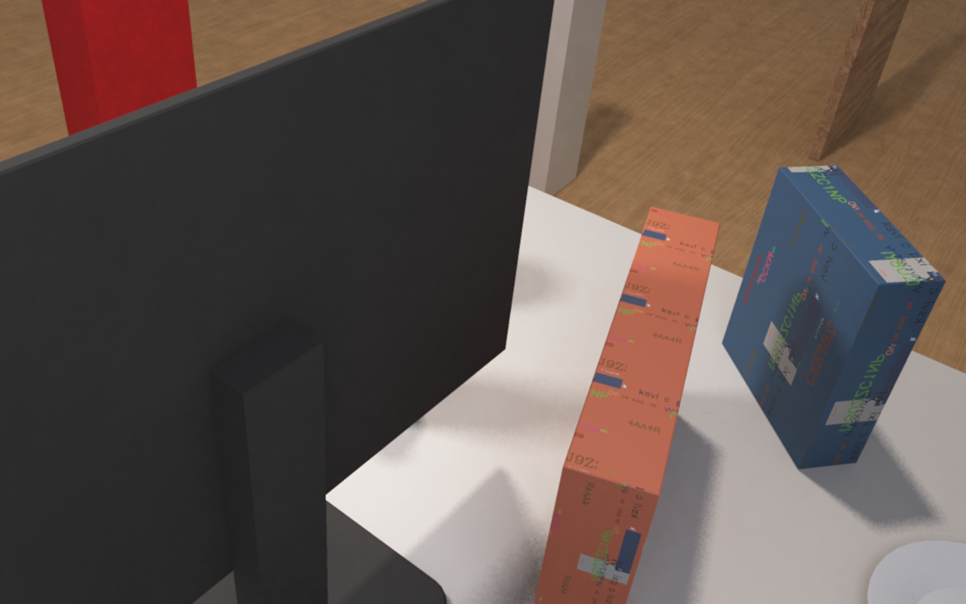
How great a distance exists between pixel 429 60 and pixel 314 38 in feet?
9.257

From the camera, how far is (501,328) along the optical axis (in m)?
0.748

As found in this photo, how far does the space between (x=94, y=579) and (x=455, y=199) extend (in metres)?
0.298

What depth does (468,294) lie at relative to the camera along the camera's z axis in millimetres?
677

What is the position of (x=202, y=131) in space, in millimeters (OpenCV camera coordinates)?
(-120, -73, 410)

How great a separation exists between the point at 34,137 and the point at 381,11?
134.3 centimetres

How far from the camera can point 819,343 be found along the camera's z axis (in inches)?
31.71

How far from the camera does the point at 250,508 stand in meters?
0.529

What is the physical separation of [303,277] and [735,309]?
0.554 m

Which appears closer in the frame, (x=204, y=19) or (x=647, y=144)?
(x=647, y=144)

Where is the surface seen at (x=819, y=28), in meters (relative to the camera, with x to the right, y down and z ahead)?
(1.294, -1.050, 3.675)

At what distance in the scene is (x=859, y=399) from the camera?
0.806 m

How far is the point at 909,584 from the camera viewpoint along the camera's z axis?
0.753 m

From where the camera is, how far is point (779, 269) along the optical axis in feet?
2.819

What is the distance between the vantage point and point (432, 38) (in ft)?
1.677

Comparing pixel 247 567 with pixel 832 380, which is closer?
pixel 247 567

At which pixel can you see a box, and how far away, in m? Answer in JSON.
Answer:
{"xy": [827, 314], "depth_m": 0.791}

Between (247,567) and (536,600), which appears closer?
(247,567)
